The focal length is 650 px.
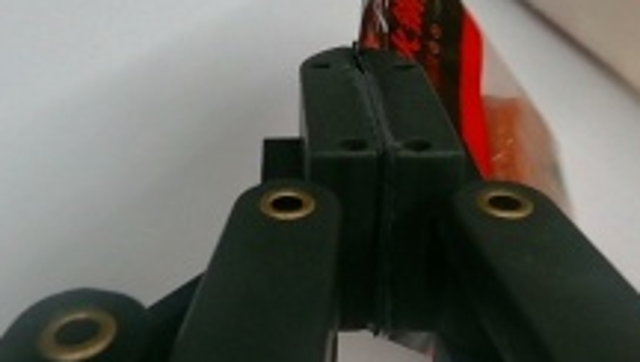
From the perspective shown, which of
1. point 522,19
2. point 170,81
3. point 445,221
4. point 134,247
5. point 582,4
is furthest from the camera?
point 522,19

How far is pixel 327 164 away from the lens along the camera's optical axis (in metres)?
0.09

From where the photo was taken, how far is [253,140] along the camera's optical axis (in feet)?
0.70

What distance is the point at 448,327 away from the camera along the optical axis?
0.280ft

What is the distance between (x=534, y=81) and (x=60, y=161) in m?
0.18

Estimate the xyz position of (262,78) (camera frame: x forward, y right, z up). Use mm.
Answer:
(230, -21, 37)

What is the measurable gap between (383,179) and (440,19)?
5.9cm

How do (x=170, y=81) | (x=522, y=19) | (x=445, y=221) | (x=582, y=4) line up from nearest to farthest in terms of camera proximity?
(x=445, y=221)
(x=170, y=81)
(x=582, y=4)
(x=522, y=19)

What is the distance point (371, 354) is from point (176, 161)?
8.3 cm

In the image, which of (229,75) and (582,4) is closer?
(229,75)

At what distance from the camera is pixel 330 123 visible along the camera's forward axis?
0.09 m

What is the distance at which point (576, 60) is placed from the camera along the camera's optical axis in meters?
0.28

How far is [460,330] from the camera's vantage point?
0.08 meters

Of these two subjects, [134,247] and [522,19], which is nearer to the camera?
[134,247]

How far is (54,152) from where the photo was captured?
0.19 metres

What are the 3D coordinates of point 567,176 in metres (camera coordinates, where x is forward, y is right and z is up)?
(0.240, 0.092, 0.002)

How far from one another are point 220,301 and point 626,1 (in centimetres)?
23.8

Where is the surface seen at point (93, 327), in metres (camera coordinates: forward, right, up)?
(0.061, -0.021, -0.014)

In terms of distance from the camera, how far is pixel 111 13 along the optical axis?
229 millimetres

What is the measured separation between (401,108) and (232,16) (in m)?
0.16

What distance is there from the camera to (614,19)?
255mm

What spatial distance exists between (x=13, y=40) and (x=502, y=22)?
19.7 centimetres
